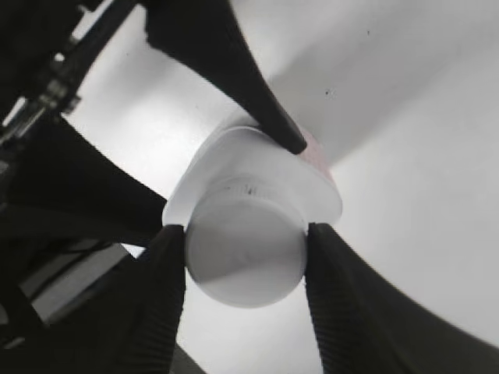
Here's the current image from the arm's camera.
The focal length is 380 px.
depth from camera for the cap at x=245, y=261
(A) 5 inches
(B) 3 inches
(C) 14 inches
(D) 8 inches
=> (A)
